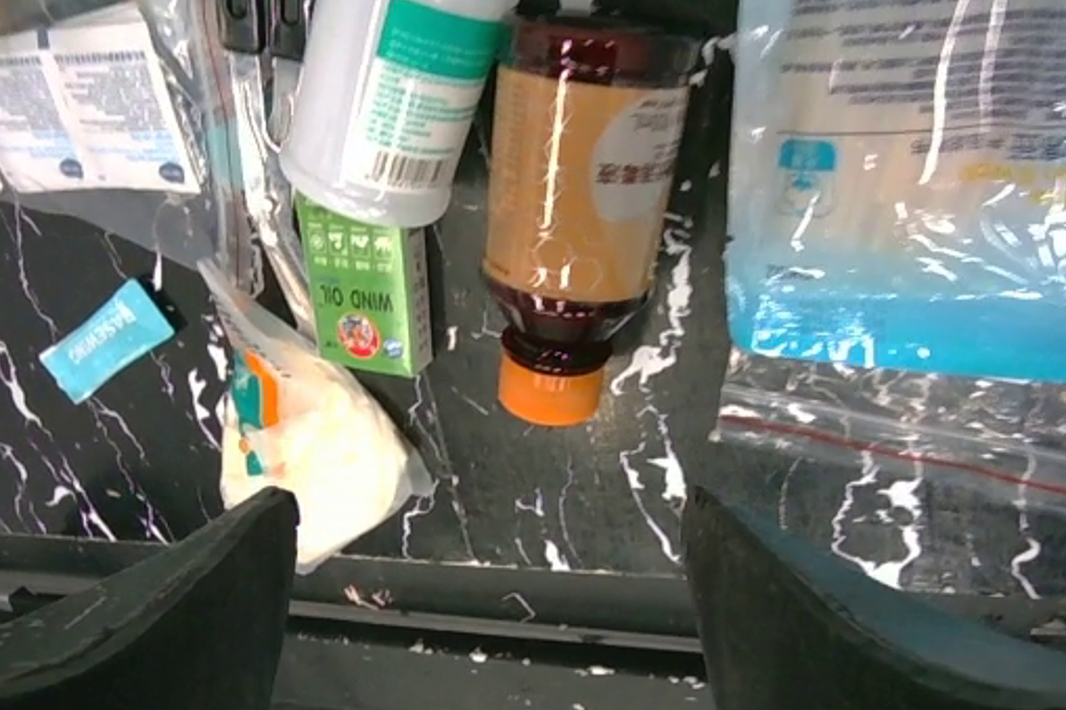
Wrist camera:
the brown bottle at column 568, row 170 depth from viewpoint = 17.8 centimetres
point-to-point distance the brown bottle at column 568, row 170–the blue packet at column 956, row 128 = 8.0 centimetres
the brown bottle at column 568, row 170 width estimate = 4.1 centimetres
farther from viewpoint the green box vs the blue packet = the green box
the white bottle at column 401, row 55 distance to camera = 18.1 centimetres
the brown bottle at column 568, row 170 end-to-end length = 9.9 centimetres
